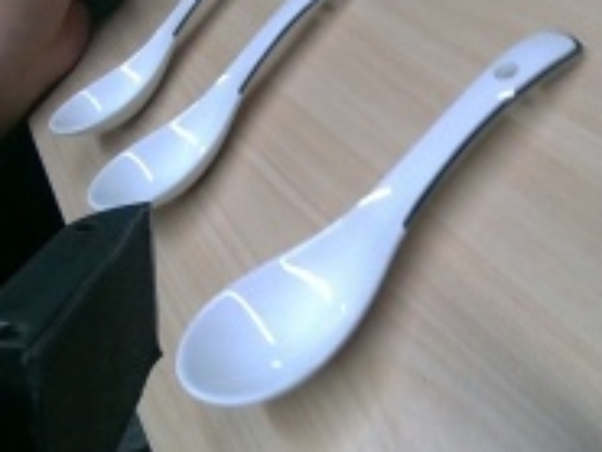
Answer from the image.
Work out how far pixel (x=196, y=245) is from the camera's viewpoint.
Answer:
24.6 centimetres
Distance of pixel (x=545, y=378) from the lens?
Answer:
14.8 centimetres
What's nearer the camera in this picture, pixel (x=8, y=226) or pixel (x=291, y=313)?
Answer:
Pixel (x=291, y=313)
Check whether pixel (x=47, y=112) lies at a greater depth than pixel (x=489, y=11).
Answer:
Yep
How far is pixel (x=372, y=242) from where the picture was taken?
Answer:
18.1 centimetres
How far is pixel (x=489, y=11) to pixel (x=372, y=242)?
Answer:
8.7 centimetres
